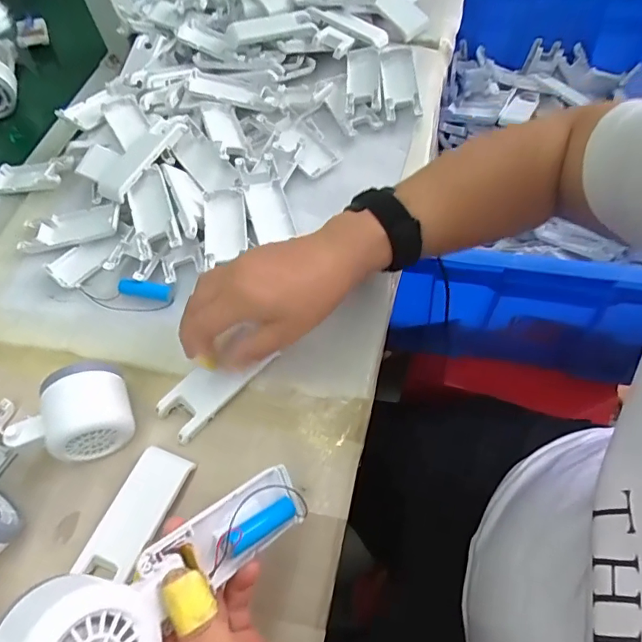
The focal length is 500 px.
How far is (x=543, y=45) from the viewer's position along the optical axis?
0.774 meters

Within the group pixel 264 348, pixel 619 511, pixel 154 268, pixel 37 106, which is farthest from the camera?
pixel 37 106

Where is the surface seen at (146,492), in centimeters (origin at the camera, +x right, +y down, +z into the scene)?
(-12.6, 12.4, 36.4)

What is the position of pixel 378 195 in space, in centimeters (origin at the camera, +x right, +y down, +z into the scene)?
(4.2, -9.2, 36.9)

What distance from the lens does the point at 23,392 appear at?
1.407 feet

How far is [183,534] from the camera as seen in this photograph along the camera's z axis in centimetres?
26.6

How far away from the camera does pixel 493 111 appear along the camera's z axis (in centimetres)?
77.6

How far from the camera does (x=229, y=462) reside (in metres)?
0.381

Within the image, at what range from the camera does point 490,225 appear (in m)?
0.387

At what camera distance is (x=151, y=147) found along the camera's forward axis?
0.511 meters

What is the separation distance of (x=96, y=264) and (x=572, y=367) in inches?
23.13

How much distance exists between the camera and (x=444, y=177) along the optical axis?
14.02 inches

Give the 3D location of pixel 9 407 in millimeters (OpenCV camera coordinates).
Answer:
(-248, 68, 400)

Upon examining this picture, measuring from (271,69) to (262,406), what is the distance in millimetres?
385

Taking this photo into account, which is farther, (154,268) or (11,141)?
(11,141)

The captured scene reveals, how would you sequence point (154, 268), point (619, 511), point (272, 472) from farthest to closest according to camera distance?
point (154, 268) → point (272, 472) → point (619, 511)

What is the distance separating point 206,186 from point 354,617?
75.9 centimetres

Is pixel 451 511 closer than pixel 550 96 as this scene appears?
Yes

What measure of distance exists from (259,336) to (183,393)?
0.089 m

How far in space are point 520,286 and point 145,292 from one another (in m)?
0.378

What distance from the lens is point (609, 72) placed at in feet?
2.458

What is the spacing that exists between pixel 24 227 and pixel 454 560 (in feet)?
1.965

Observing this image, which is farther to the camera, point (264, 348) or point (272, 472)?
point (264, 348)
